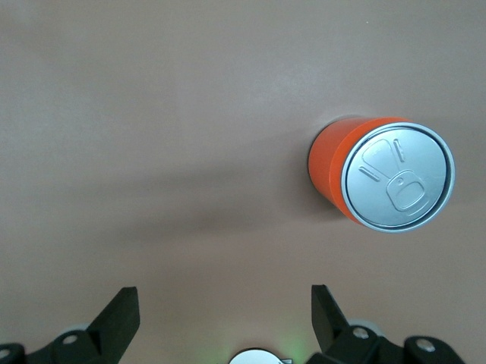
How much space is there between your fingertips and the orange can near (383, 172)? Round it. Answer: roughly 35 centimeters
